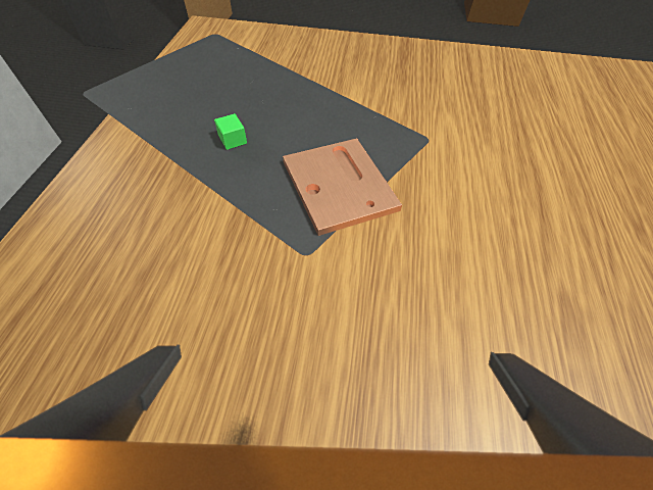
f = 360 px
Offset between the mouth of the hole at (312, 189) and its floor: 0.010 metres
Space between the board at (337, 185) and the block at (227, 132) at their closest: 0.060 metres
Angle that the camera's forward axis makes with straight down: 35°
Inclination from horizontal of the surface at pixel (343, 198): 0°
